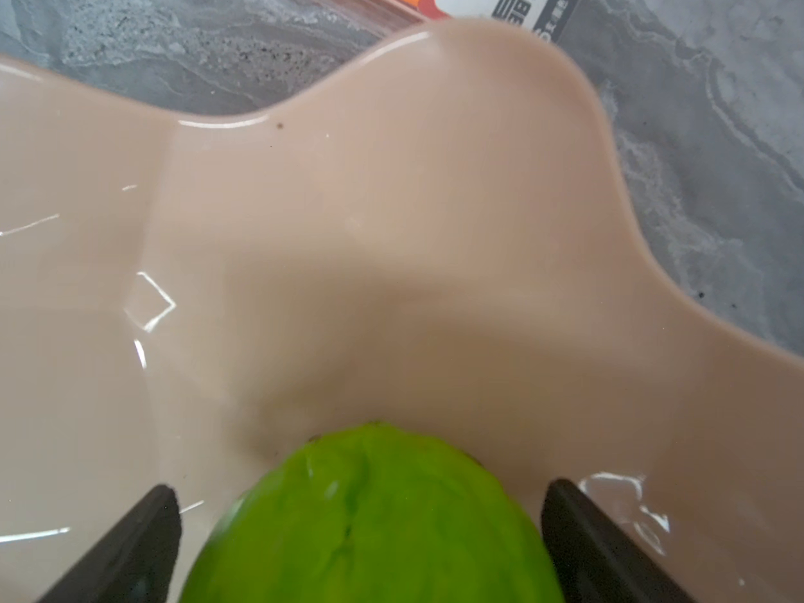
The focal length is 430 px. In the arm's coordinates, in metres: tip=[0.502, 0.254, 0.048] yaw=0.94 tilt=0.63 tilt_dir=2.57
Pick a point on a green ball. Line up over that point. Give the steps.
Green ball: pixel (379, 548)
Where the gripper would land: (351, 506)
Gap right in the picture ≈ 0.006 m
Gap up in the picture ≈ 0.007 m (as if seen from straight overhead; perspective puts the point's pixel below the landing spot)
Picture right, in the arm's axes = (cos(yaw), sin(yaw)) = (cos(0.94), sin(0.94)) = (0.590, 0.808)
Picture up, in the arm's axes = (-sin(yaw), cos(yaw)) = (-0.808, 0.590)
Move = gap right * picture right + gap up * picture up = 0.006 * (0.590, 0.808) + 0.007 * (-0.808, 0.590) = (-0.002, 0.009) m
New position = tip + move = (0.502, 0.254) + (-0.002, 0.009) = (0.500, 0.263) m
Distance to move = sqrt((-0.002)^2 + 0.009^2) = 0.009 m
Lined up before the move (within 0.02 m)? 0.009 < 0.02, so yes
